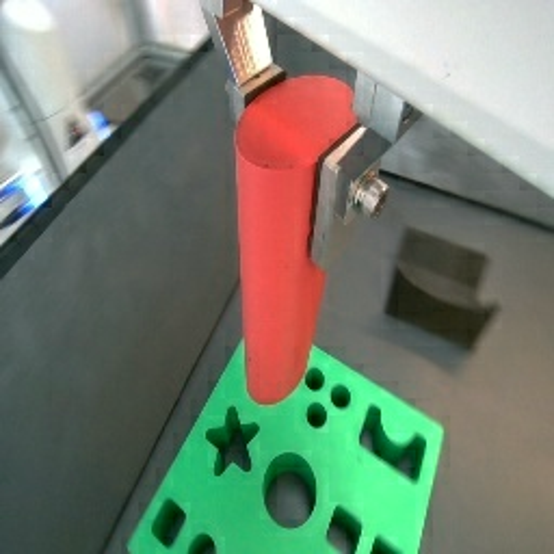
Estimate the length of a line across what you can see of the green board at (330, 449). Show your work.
True size ≈ 26.3 cm
Edge pixels: (182, 449), (440, 449)
Size in pixels = 440 − 182 = 258 px
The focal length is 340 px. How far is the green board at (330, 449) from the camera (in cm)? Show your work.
Distance from the camera = focal length × true size / size in pixels = 340 × 26.3 / 258 = 34.7 cm
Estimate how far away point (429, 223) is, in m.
0.560
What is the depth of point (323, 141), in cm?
12.6
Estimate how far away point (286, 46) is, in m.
0.647
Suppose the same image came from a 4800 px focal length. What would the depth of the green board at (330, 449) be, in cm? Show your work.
Distance from the camera = focal length × true size / size in pixels = 4800 × 26.3 / 258 = 489.3 cm
